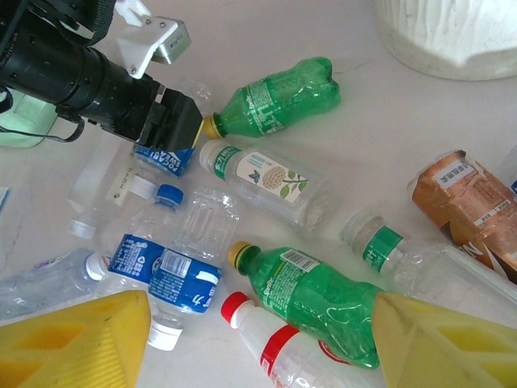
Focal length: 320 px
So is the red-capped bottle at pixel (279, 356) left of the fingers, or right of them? right
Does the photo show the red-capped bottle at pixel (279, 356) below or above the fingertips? below
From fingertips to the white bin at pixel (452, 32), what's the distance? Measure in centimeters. 30.2 centimeters
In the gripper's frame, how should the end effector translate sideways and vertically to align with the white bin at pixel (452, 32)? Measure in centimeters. right: 16.7 centimeters, up: 7.5 centimeters
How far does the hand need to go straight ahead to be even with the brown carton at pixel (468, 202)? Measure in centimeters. 13.9 centimeters
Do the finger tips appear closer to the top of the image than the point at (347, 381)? yes
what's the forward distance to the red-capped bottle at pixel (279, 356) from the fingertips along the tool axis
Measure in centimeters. 9.8 centimeters
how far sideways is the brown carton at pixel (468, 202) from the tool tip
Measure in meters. right: 0.154 meters
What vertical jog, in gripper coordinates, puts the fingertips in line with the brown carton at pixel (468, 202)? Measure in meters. down: 0.038 meters
